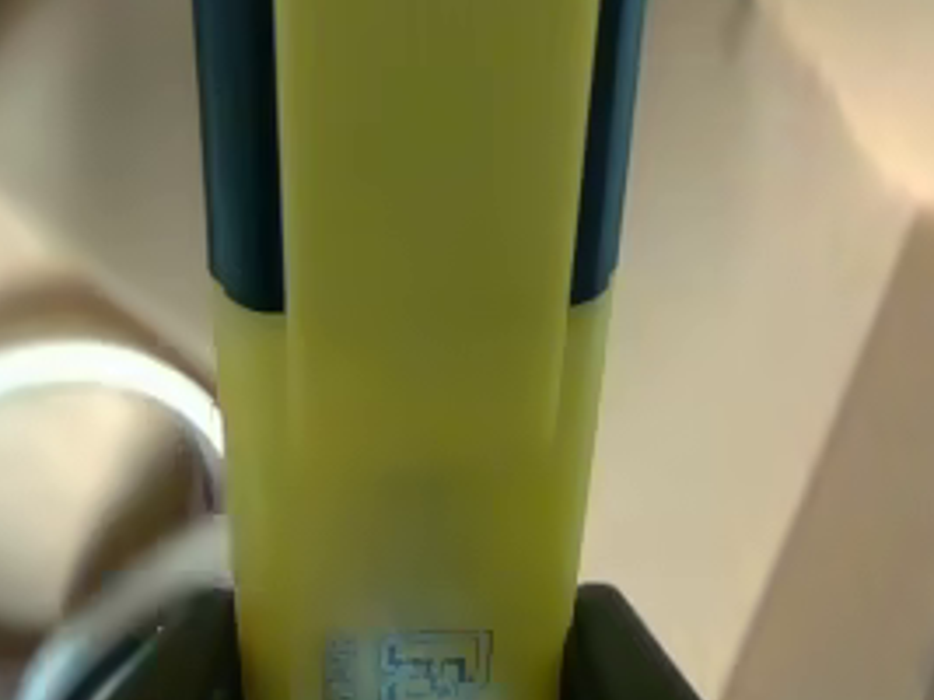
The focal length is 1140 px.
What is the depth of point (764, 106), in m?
0.335
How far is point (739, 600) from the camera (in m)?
0.376
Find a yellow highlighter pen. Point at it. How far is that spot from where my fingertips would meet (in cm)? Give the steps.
Where the fingertips would meet: pixel (379, 652), depth ≈ 9.5 cm
Yellow highlighter pen: pixel (411, 145), depth ≈ 6.4 cm
Ahead = object depth - fingertip depth = 6.4 - 9.5 = -3.1 cm
Right of the fingertips ≈ 0.2 cm
Down from the fingertips ≈ -4.0 cm
Straight-line distance = √(ahead² + right² + down²) = √((-3.1)² + 0.2² + (-4.0)²) = 5.1 cm
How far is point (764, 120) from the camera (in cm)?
33.6
